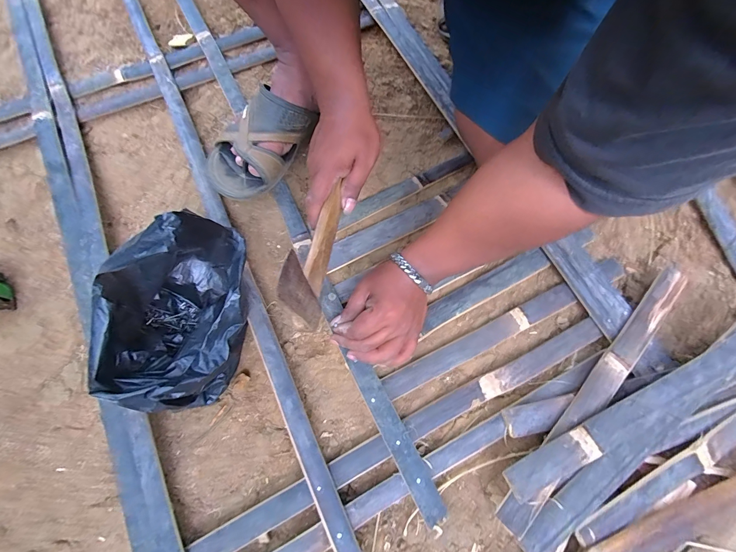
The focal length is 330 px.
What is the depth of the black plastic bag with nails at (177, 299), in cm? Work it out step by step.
Opposite edges: (167, 212), (167, 409)
Real size ~ 21.3 cm
Size in pixels = 409 - 212 = 197 px
Distance from the camera = focal length * real size / size in pixels = 330 * 21.3 / 197 = 35.7 cm
